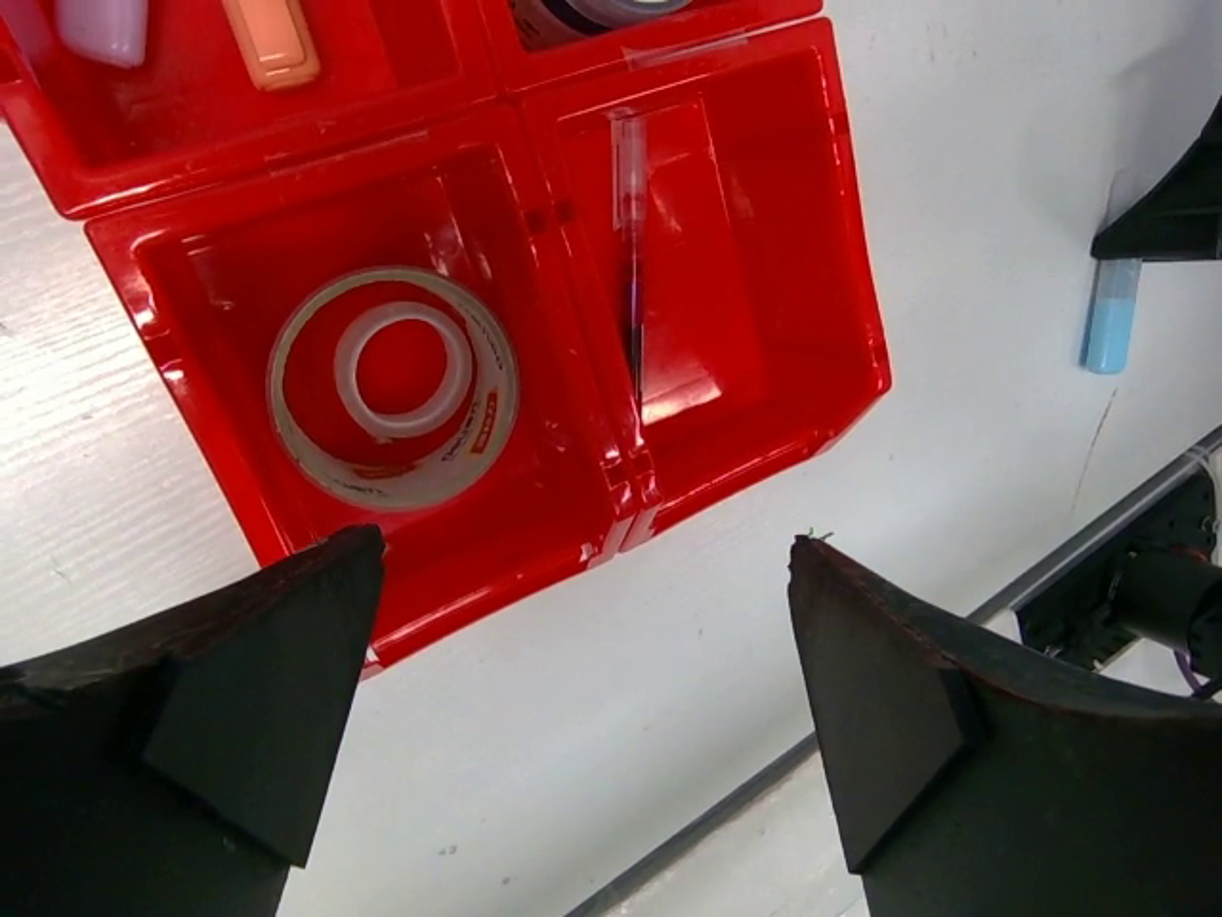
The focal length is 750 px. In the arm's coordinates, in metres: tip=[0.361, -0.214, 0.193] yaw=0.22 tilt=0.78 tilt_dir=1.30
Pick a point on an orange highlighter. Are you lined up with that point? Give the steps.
Orange highlighter: at (270, 27)
Going straight down, the gripper lands at: (425, 430)
Error right in the picture ~ -0.045 m
Error up in the picture ~ 0.135 m
Picture right, in the arm's axes = (cos(yaw), sin(yaw)) = (cos(0.22), sin(0.22)) = (0.976, 0.218)
Picture up, in the arm's axes = (-sin(yaw), cos(yaw)) = (-0.218, 0.976)
Move = error right * picture right + error up * picture up = -0.045 * (0.976, 0.218) + 0.135 * (-0.218, 0.976) = (-0.073, 0.122) m
New position = tip + move = (0.361, -0.214) + (-0.073, 0.122) = (0.288, -0.092) m
Length of the move = sqrt((-0.073)**2 + 0.122**2) = 0.142 m
Lined up (within 0.02 m)? 0.142 >= 0.02, so no
